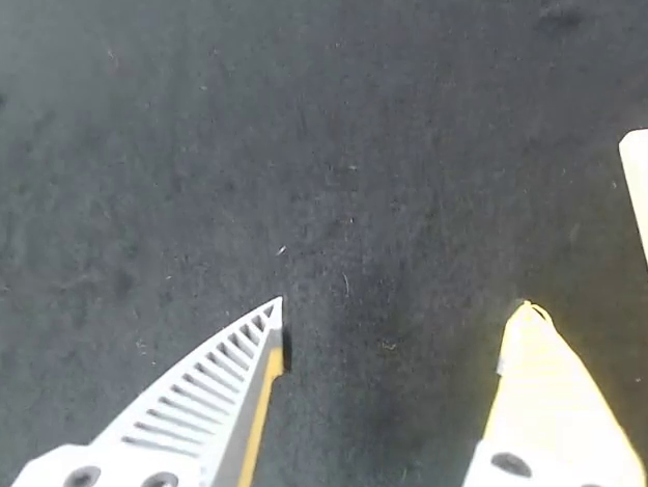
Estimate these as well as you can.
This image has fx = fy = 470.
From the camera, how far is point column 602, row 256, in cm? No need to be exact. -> Depth: 16 cm.
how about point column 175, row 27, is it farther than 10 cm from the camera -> Yes
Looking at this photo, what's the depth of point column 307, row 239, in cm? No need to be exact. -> Around 18 cm.
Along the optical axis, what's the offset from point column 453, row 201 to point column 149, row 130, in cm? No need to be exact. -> Around 3 cm deeper.
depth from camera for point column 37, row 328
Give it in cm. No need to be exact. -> Estimated at 18 cm.
